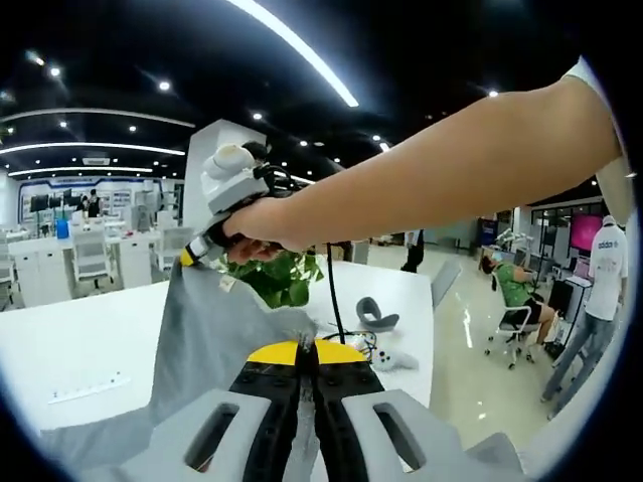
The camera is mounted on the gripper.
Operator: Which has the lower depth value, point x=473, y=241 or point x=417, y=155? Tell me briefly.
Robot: Point x=417, y=155.
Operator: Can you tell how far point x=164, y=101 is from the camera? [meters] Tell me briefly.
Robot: Approximately 2.13 m.
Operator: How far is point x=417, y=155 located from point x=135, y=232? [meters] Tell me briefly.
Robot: roughly 3.28 m
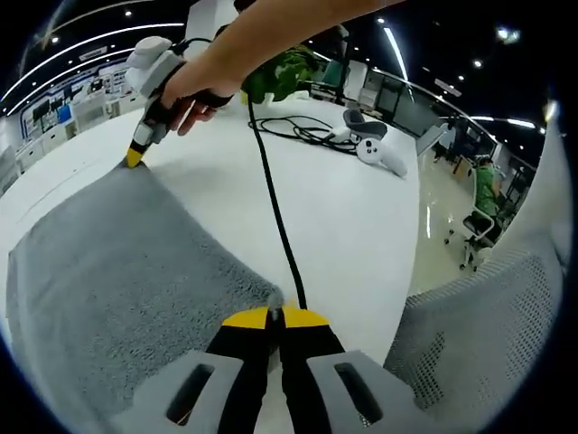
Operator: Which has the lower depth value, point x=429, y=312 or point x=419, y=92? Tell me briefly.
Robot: Point x=429, y=312.
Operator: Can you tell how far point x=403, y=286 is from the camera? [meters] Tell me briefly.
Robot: Approximately 0.17 m.
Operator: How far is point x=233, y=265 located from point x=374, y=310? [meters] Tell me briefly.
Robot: roughly 0.13 m
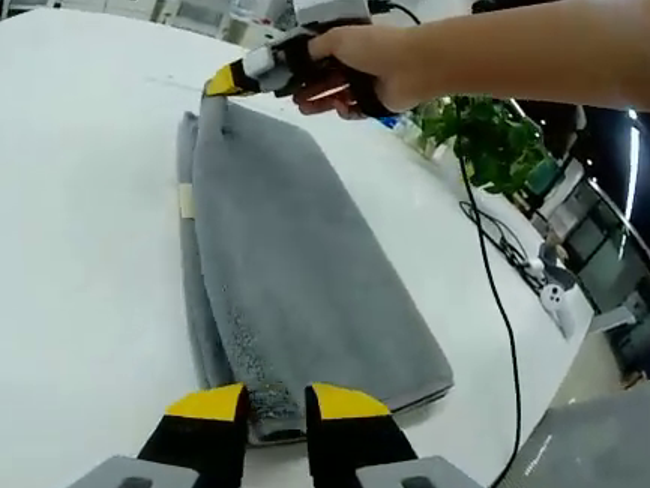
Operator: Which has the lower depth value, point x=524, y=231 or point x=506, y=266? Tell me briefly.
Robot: Point x=506, y=266.
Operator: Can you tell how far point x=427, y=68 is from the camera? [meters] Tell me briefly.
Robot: Approximately 0.21 m.
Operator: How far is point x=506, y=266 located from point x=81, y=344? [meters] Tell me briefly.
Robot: roughly 0.71 m
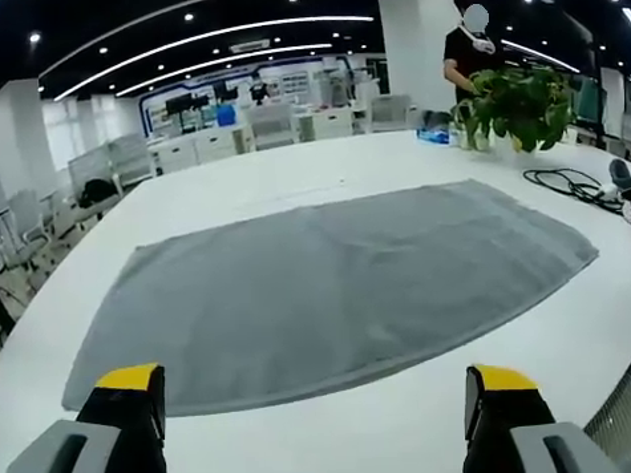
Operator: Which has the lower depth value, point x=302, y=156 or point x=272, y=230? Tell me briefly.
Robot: Point x=272, y=230.
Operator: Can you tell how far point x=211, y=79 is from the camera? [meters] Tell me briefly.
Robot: Approximately 5.47 m.
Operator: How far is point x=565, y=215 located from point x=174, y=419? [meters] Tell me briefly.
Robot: roughly 0.64 m
